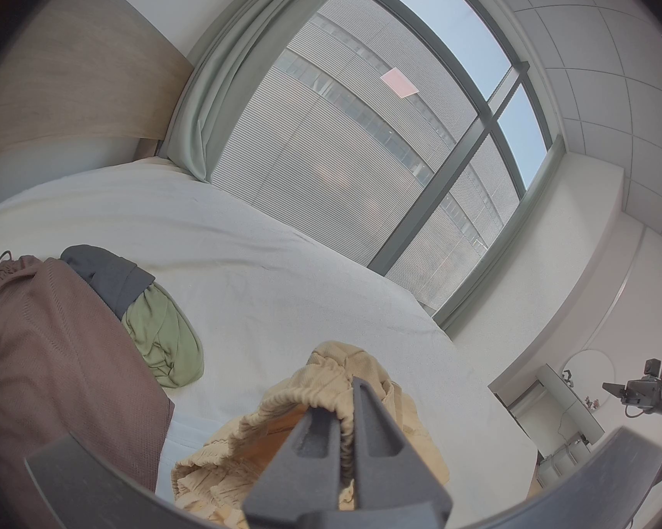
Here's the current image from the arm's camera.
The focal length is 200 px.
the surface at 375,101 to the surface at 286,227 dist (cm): 95.1
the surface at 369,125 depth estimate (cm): 108.6
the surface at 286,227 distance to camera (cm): 109.8
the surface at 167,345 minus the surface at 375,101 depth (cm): -82.2
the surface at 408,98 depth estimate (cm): 104.2
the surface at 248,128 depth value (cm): 92.1
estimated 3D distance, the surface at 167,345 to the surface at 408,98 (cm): 162.8
